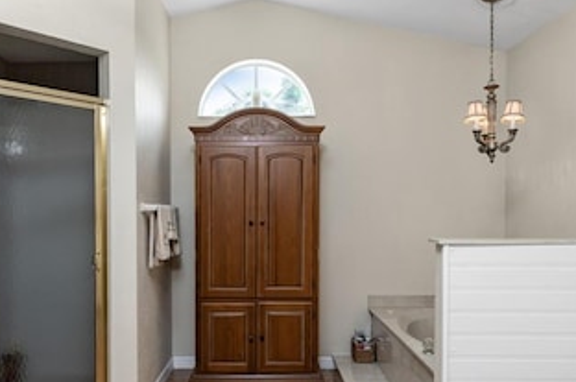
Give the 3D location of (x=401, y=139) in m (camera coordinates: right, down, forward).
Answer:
(0.96, -0.44, 4.55)

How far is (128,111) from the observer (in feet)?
10.2

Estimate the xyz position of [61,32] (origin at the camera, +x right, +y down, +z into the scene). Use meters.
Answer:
(-1.26, -0.87, 2.86)

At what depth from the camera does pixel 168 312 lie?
4.26 meters

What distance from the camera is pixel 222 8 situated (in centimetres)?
448

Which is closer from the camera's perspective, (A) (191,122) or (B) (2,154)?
(B) (2,154)

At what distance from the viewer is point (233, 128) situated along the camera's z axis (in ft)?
12.6

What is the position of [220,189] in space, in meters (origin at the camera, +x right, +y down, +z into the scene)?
(-0.51, -0.01, 3.83)

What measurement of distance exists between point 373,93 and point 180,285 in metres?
2.33

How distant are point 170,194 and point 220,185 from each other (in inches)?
29.7

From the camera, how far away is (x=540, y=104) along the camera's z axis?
4.01 meters

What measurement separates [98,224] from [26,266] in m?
0.46

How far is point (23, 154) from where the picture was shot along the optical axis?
273 cm

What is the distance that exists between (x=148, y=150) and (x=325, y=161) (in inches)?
62.5

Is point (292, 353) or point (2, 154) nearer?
point (2, 154)

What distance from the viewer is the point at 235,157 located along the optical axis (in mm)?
3842

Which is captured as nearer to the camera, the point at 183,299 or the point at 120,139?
the point at 120,139

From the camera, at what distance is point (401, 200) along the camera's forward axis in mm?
4514

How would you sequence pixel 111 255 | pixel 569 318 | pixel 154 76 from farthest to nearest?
pixel 154 76 → pixel 111 255 → pixel 569 318

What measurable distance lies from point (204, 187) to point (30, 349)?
1.61 metres

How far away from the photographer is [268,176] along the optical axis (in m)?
3.85

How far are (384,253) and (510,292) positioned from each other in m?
1.96

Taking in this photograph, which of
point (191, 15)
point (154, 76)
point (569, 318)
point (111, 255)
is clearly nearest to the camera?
point (569, 318)
